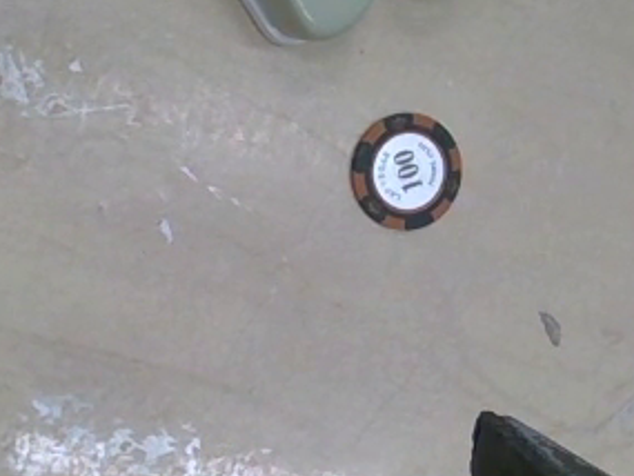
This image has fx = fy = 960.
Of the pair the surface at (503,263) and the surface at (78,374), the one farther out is the surface at (503,263).
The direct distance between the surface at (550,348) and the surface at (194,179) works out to 14.7 centimeters.
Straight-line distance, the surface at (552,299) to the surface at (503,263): 2.5 centimeters.
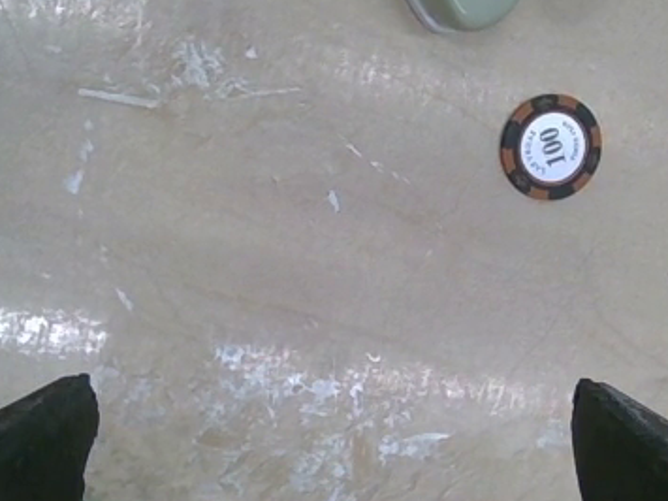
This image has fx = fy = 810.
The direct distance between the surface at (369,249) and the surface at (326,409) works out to 6.4 centimeters.
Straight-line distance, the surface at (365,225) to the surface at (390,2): 7.9 centimeters.
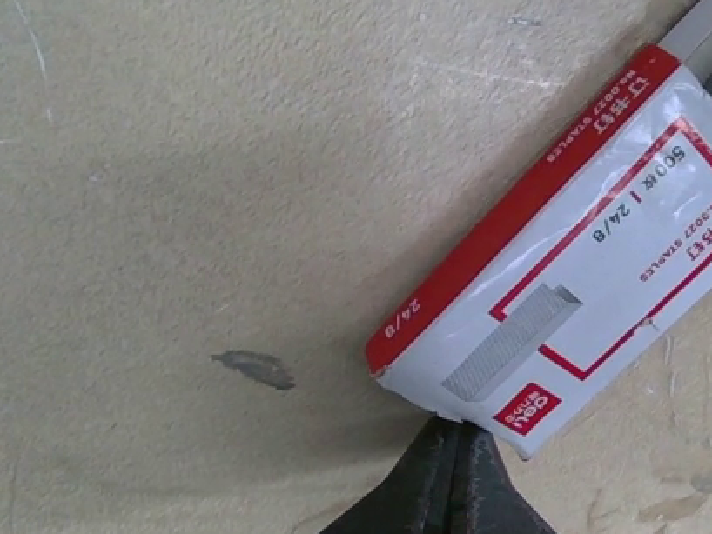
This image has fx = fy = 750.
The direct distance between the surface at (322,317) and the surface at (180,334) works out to 2.3 centimeters.
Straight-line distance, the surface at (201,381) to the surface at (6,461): 3.4 centimeters.
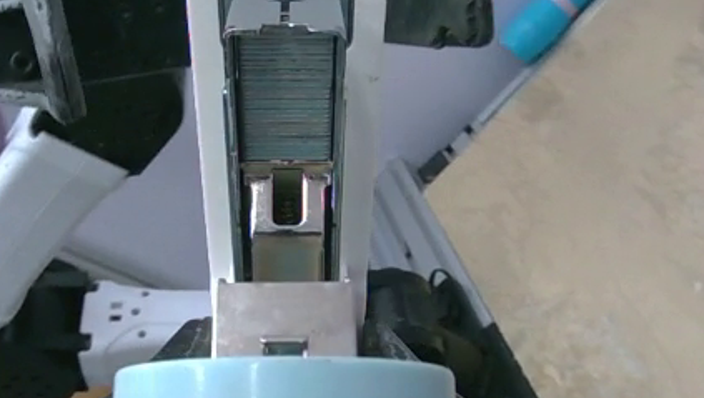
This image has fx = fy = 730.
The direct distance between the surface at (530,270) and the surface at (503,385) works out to 10.3 centimeters.
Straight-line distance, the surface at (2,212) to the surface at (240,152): 32.3 centimeters.
